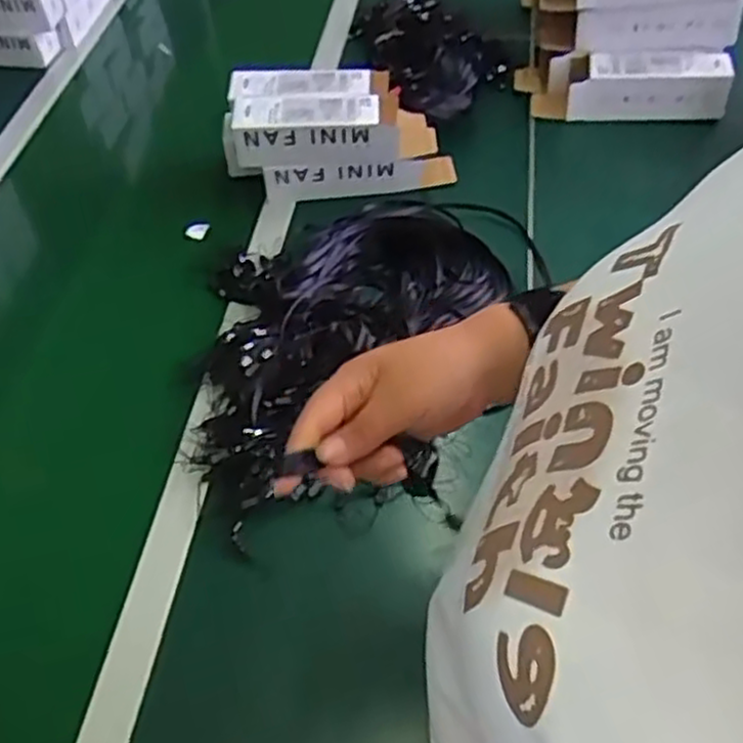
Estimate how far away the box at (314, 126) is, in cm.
93.5
